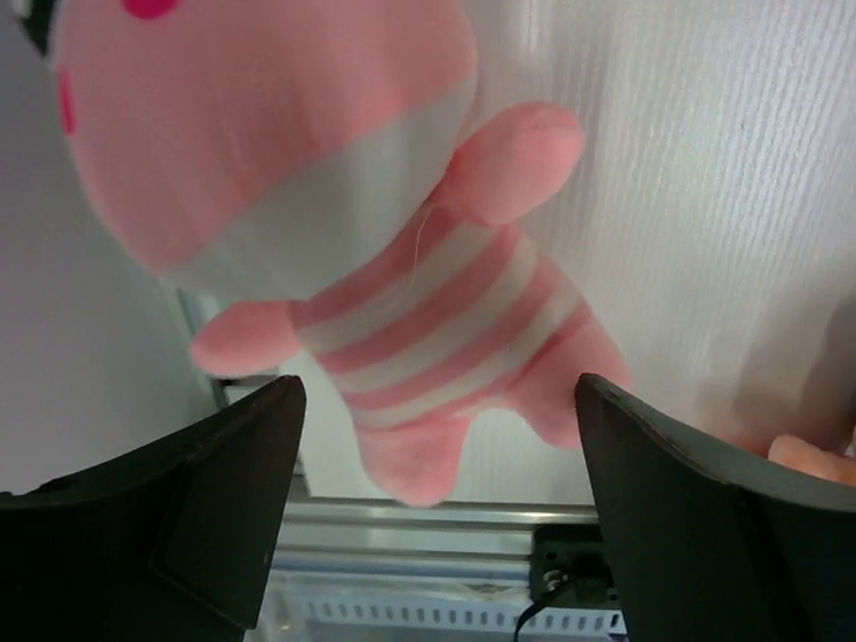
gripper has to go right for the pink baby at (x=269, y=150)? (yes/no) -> No.
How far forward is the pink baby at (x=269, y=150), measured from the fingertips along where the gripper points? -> 1.9 cm.
